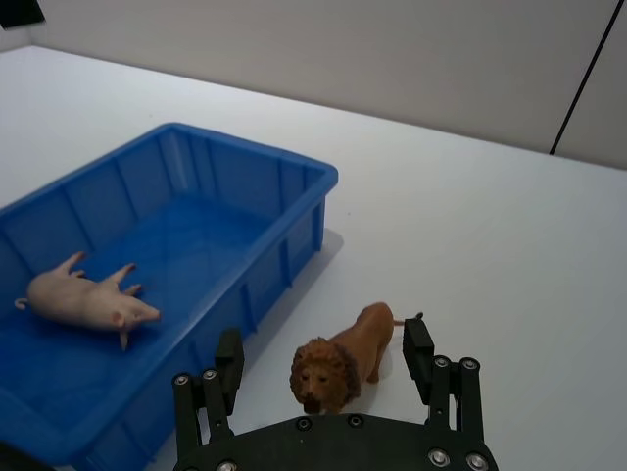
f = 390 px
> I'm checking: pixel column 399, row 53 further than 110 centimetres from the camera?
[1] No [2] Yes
[1] No
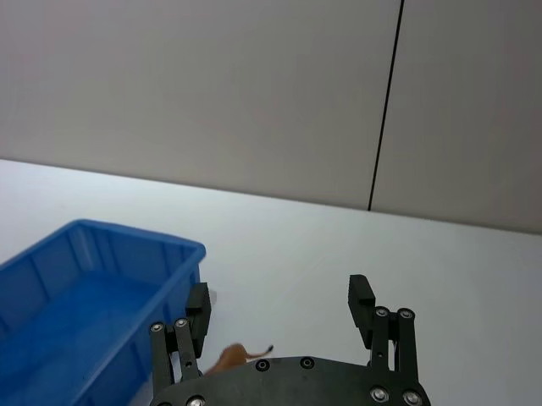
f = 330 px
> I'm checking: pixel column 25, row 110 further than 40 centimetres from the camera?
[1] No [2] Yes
[2] Yes
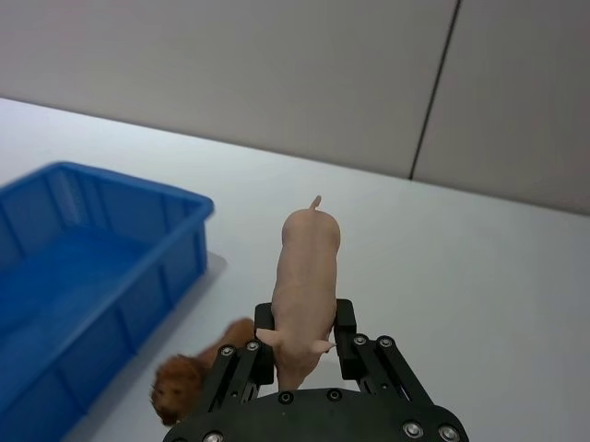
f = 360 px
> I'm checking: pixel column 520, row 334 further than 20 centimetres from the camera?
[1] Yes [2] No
[1] Yes
